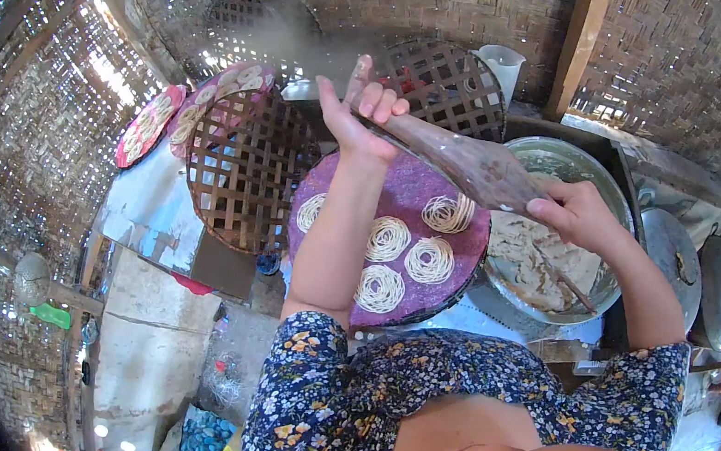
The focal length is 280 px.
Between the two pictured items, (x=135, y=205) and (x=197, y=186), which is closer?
(x=197, y=186)

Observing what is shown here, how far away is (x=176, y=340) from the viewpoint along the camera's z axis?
1.128 m

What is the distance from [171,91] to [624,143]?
157.1cm

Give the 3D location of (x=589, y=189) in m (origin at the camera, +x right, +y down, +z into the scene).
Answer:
(0.233, -0.034, 0.218)

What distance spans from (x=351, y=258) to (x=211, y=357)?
61.90 inches

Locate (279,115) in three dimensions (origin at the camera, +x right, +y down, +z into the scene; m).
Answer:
(-0.210, -0.275, 0.661)

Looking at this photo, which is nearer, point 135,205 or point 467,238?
point 467,238

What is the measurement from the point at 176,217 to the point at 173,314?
3.041 ft

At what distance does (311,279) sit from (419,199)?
0.255 metres

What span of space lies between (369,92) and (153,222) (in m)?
0.613

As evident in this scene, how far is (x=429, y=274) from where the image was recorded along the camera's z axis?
1.410 feet

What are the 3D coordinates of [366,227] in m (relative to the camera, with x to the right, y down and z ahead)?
(0.007, 0.002, 0.325)

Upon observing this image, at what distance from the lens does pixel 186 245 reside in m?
0.515

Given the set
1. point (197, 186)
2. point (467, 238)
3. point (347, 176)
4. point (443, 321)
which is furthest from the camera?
point (443, 321)

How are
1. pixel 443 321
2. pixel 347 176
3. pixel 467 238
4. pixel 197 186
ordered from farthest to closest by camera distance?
pixel 443 321 → pixel 197 186 → pixel 467 238 → pixel 347 176

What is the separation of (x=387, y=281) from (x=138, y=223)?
2.128 ft

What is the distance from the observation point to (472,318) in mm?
581

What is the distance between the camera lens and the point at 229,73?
2.378ft

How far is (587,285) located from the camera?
1.571 feet

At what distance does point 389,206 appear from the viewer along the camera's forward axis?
49.7 centimetres

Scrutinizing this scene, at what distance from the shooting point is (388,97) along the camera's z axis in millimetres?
271

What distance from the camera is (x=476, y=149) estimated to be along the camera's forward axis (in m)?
0.262

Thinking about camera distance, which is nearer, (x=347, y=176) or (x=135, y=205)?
(x=347, y=176)
